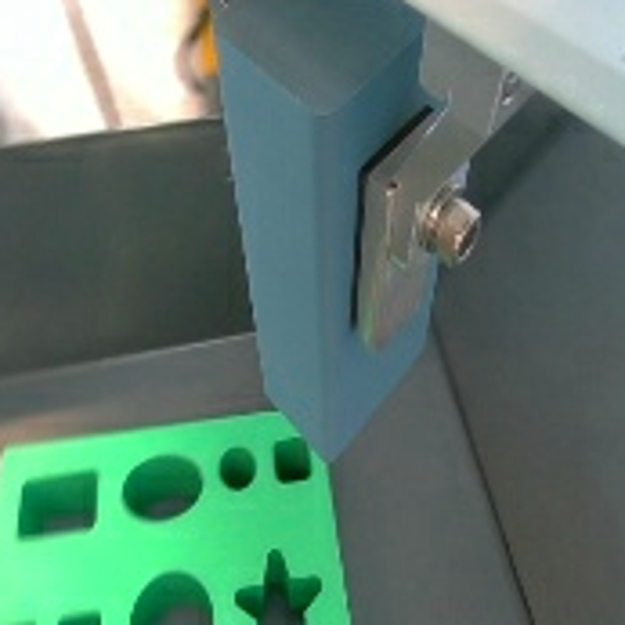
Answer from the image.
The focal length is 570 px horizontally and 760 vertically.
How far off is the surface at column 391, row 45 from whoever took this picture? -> approx. 120 millimeters
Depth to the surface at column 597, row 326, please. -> approx. 419 millimeters
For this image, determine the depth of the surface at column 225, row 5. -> approx. 124 millimeters
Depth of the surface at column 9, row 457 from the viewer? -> approx. 389 millimeters
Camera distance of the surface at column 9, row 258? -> approx. 434 millimeters
